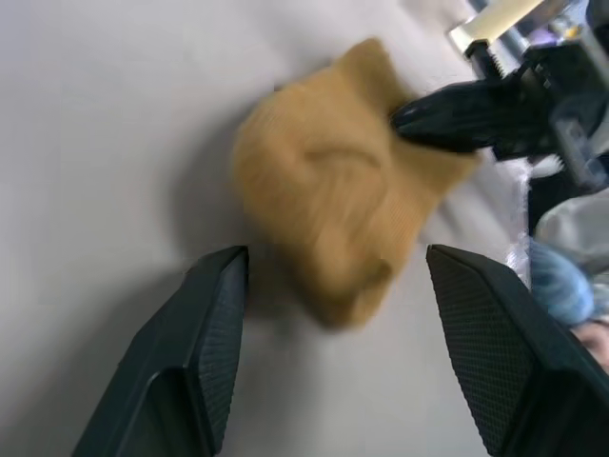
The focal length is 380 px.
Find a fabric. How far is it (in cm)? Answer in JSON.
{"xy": [343, 194], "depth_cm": 11.3}
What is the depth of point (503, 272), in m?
0.08
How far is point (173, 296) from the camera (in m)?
0.08
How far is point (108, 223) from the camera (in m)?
0.09
